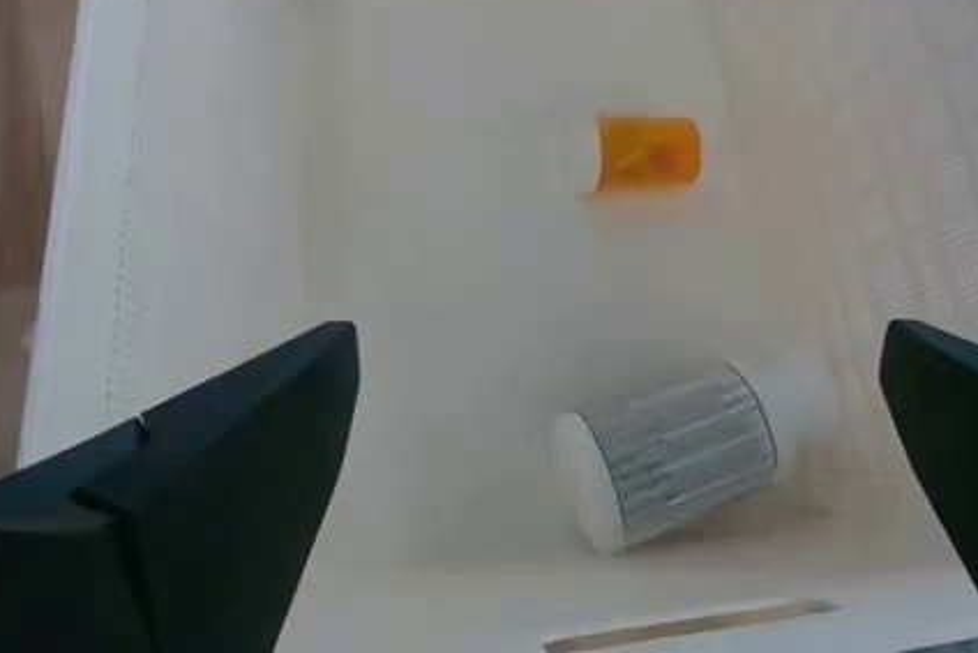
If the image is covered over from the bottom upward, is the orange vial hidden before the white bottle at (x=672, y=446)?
no

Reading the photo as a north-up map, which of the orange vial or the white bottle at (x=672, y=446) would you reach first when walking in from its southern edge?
the white bottle

